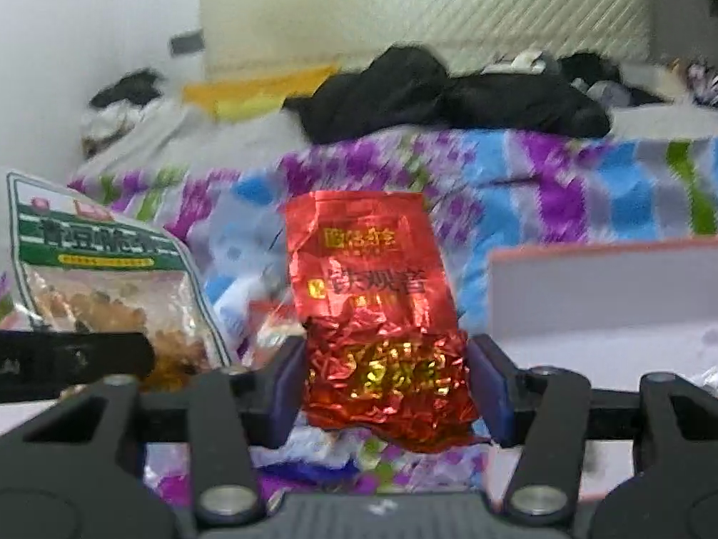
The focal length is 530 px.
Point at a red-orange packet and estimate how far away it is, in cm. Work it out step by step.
Pixel: (375, 303)
Edge pixels: (306, 329), (455, 312)
Apparent size = sqrt((455 - 306)^2 + (329 - 312)^2) = 150 px
Physical size ≈ 4.4 cm
Distance = focal length * physical size / apparent size = 530 * 4.4 / 150 = 15.5 cm
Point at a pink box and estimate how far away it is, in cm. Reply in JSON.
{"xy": [696, 309], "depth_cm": 56.7}
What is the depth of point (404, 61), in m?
1.244
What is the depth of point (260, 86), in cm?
197.4
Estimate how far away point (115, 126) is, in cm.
183.9
